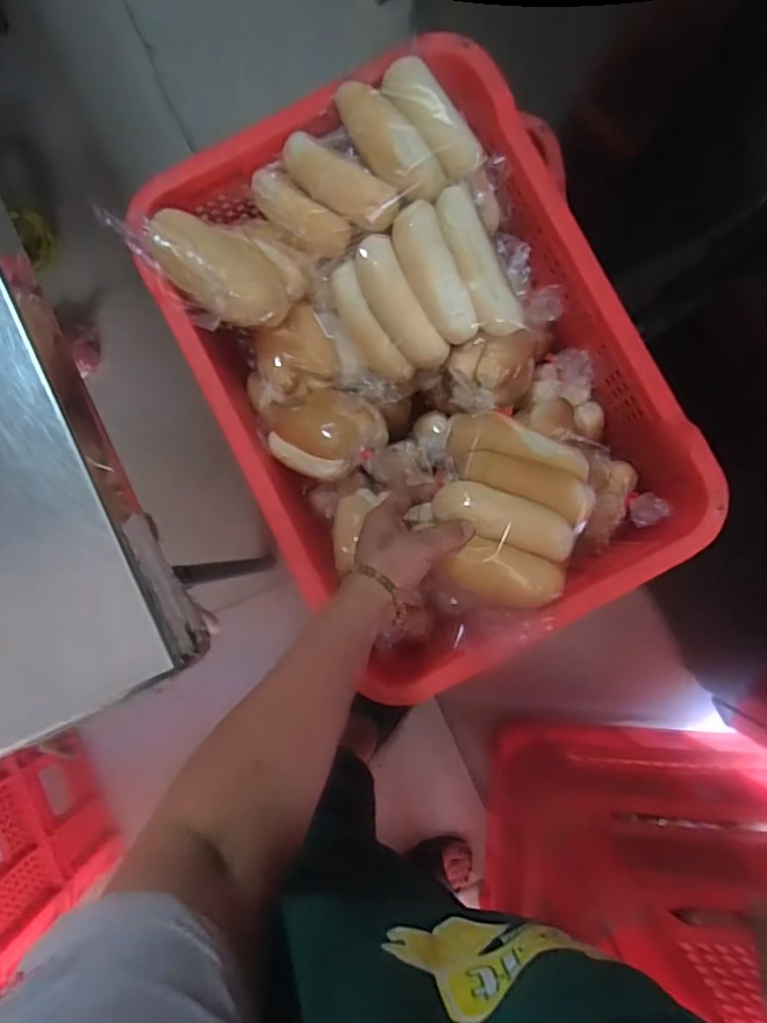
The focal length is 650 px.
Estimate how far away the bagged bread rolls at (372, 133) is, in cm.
58.3
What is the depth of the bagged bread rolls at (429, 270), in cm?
58.3
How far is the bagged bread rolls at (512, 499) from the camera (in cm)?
55.1
